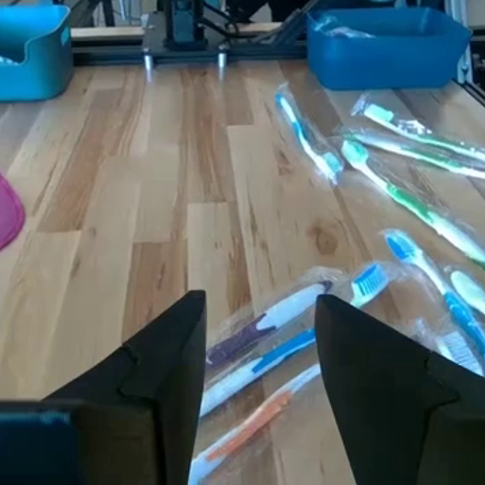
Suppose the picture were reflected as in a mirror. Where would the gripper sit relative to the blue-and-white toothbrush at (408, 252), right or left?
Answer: right
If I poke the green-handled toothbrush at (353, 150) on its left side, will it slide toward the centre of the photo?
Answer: no
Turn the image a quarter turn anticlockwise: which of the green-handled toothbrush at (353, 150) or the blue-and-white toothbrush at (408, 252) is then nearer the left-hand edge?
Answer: the green-handled toothbrush
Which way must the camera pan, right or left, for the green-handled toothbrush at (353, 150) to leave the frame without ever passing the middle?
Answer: left
